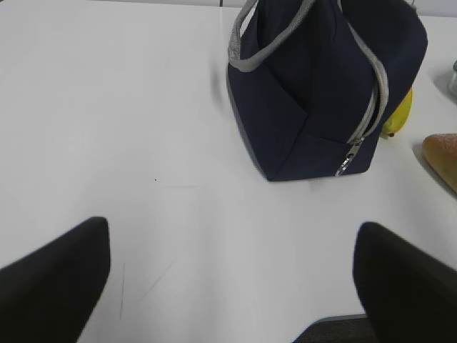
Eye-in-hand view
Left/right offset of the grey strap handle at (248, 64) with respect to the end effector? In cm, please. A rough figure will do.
About 2 centimetres to the right.
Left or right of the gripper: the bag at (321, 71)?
I'd say right.
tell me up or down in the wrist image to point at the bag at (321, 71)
Up, in the camera frame.
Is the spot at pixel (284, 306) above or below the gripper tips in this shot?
The spot at pixel (284, 306) appears below the gripper tips in the shot.
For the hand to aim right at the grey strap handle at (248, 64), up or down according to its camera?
Up, in the camera frame.
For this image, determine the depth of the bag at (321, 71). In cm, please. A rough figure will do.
Depth: 32 centimetres.
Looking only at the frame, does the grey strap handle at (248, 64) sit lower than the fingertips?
No.
